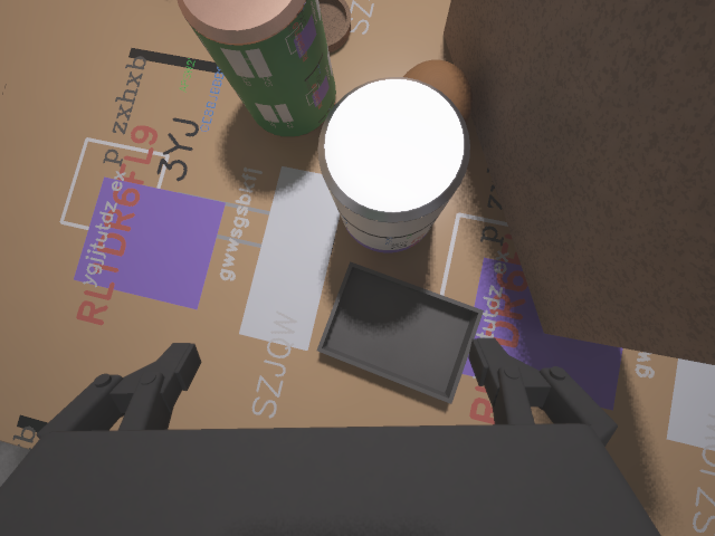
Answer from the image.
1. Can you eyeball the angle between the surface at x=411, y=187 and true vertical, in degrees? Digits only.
90
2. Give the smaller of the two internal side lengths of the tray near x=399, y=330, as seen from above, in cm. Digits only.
6
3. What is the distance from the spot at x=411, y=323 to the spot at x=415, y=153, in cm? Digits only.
14
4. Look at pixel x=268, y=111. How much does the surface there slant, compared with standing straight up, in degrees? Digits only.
0
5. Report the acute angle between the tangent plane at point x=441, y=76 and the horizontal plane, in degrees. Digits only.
9
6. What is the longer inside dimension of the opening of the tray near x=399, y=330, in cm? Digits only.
10
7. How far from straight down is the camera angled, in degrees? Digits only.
7
